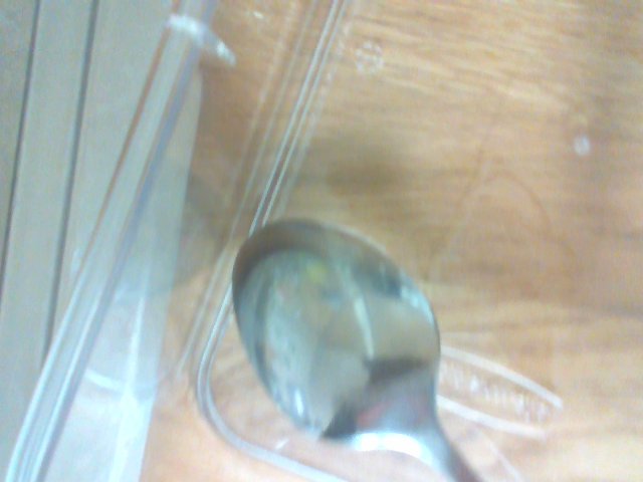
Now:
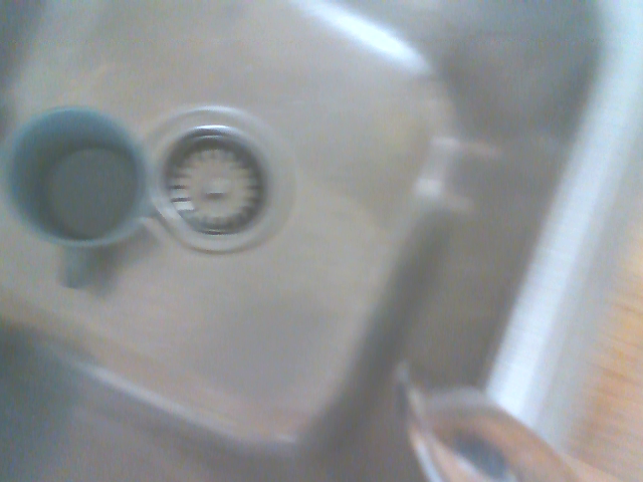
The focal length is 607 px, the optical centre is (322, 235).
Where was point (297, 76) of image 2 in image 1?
out of view
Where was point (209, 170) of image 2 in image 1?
out of view
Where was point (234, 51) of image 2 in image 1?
out of view
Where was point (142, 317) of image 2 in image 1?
out of view
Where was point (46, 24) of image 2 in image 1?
out of view
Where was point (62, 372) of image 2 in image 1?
out of view
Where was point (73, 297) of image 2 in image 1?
out of view
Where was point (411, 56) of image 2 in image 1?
out of view
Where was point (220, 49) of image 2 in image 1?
out of view
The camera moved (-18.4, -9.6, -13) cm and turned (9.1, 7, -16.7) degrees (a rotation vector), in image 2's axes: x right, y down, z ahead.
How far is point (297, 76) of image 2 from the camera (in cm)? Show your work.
Same point in image 1: out of view, so can't triangulate
Depth by eye ≈ 48.9 cm
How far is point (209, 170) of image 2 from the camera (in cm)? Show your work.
Same point in image 1: out of view, so can't triangulate
Depth by eye ≈ 47.9 cm
